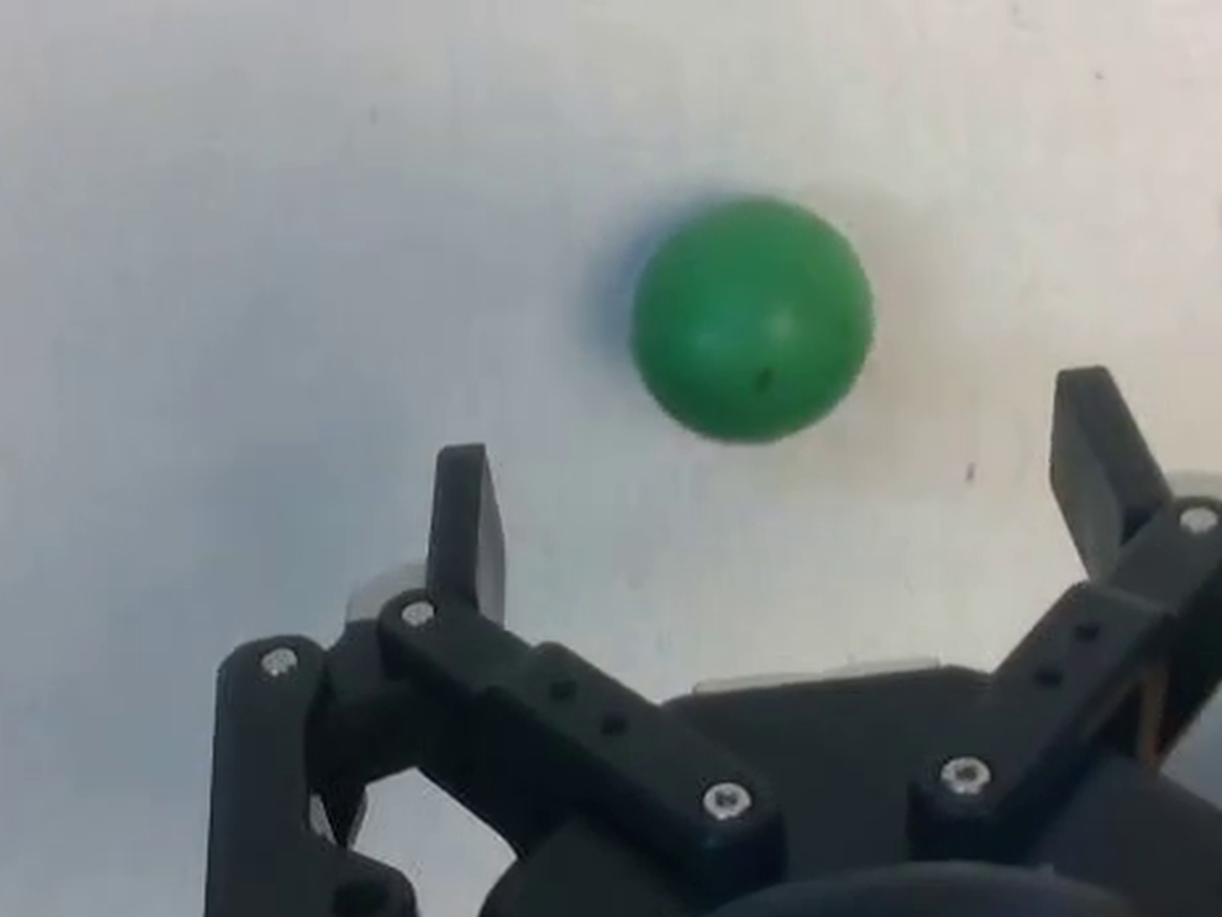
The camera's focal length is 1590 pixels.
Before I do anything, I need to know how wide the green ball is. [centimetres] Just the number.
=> 4.4
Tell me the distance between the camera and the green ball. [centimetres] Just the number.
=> 27.7
